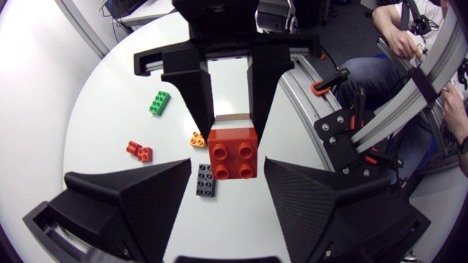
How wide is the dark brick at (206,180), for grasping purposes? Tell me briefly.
The dark brick at (206,180): about 3.4 cm.
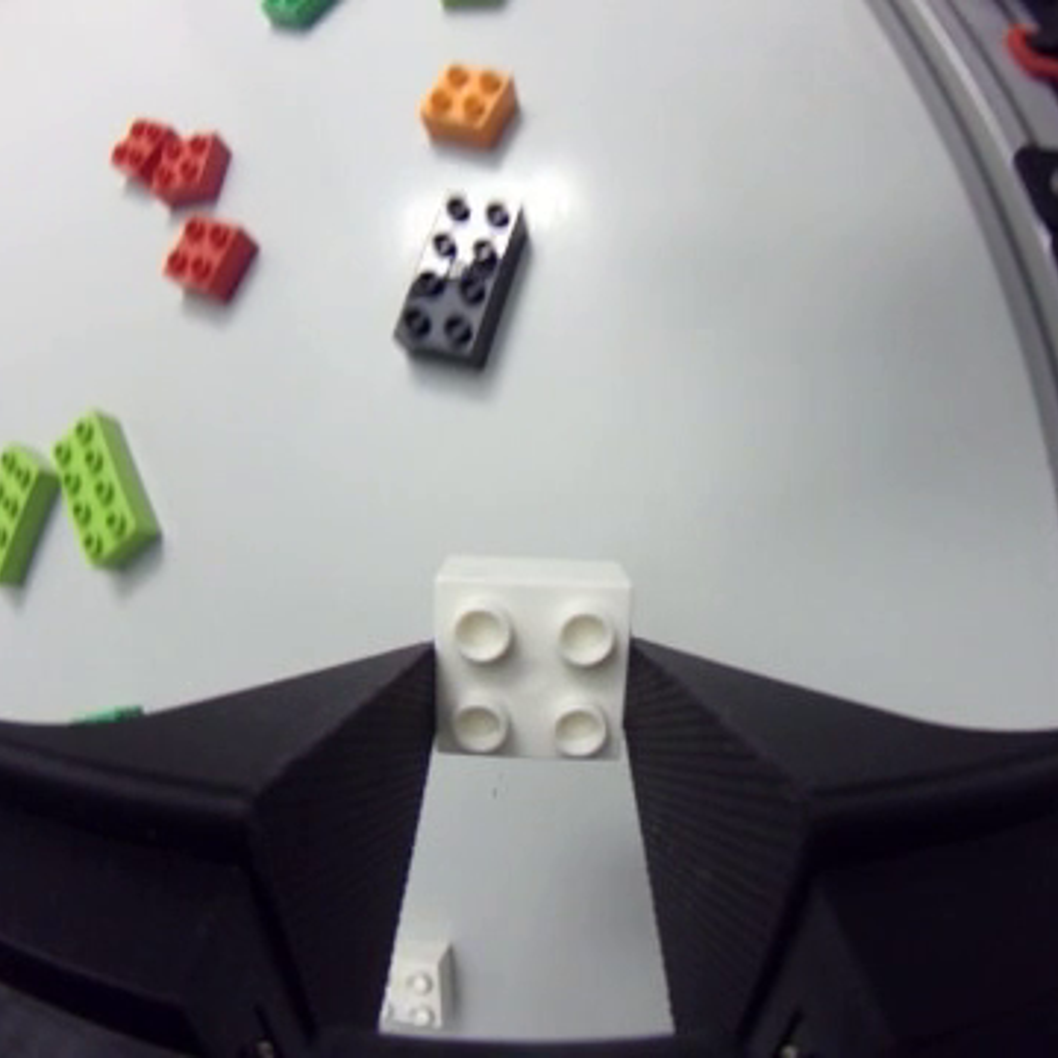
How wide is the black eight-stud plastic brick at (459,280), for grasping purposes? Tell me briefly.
The black eight-stud plastic brick at (459,280): about 3.5 cm.
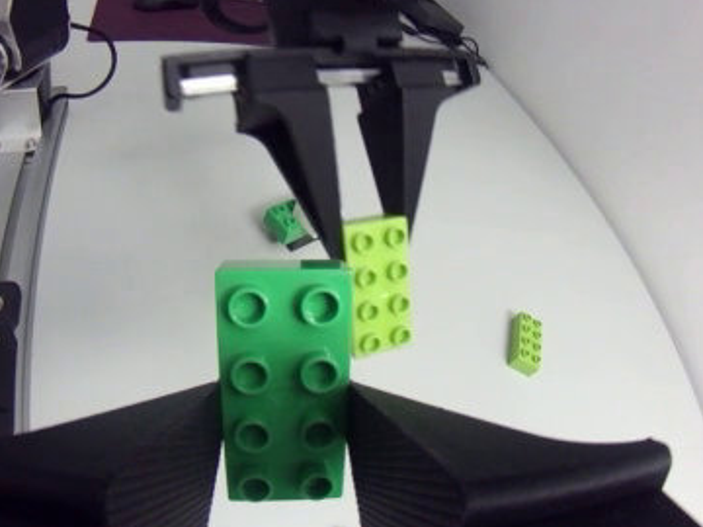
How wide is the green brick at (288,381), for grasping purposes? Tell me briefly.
The green brick at (288,381): about 3.0 cm.
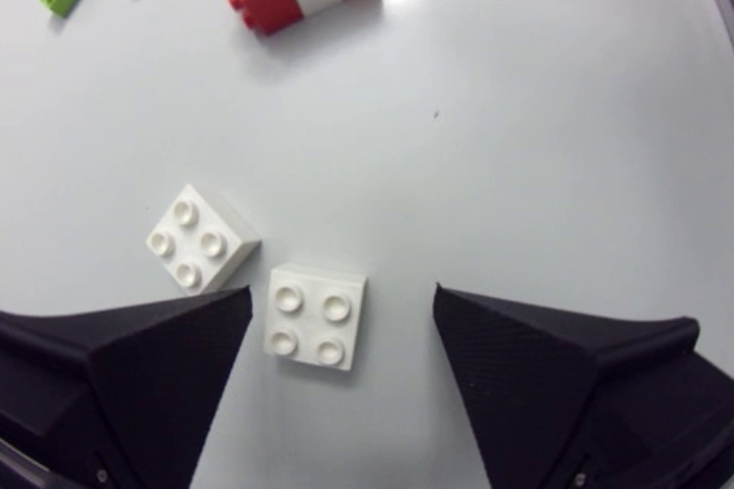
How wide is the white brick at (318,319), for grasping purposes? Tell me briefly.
The white brick at (318,319): about 3.0 cm.
